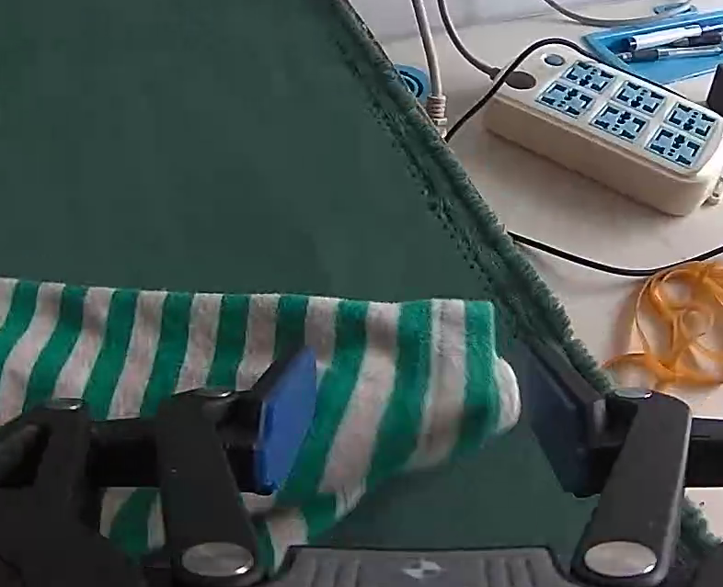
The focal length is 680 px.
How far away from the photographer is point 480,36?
0.552 meters

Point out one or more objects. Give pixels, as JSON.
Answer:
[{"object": "pen tray", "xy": [705, 42]}, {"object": "power strip", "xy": [609, 129]}, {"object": "green table cover", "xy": [115, 111]}]

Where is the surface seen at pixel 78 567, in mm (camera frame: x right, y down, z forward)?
(-27, 27, 57)

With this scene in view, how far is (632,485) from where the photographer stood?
0.230 feet

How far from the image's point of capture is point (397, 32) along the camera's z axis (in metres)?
0.550

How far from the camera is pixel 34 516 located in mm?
63

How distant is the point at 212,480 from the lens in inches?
2.94

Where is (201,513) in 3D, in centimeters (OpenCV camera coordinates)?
(-1.7, 2.3, 6.8)

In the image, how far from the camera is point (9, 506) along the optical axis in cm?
6.4

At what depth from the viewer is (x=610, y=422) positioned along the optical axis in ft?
0.306

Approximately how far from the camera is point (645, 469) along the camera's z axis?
2.88 inches
